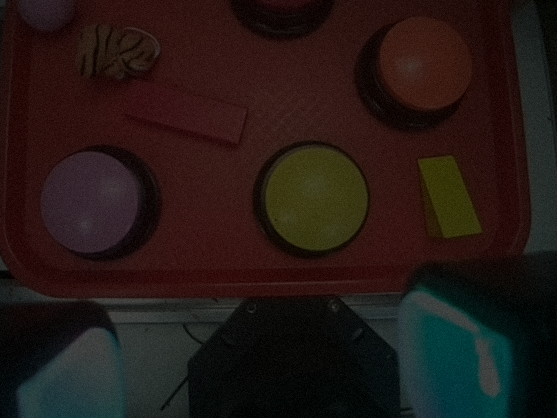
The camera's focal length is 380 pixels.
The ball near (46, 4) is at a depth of 251 mm.
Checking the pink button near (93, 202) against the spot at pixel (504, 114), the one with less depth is the pink button near (93, 202).
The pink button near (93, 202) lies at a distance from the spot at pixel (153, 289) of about 75 mm.
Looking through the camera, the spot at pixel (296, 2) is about 270 mm away.
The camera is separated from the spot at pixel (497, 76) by 301 mm.
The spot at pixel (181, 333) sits 288 mm from the camera.
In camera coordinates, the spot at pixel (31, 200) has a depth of 281 mm.
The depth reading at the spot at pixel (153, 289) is 274 mm.
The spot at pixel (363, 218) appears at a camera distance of 270 mm.
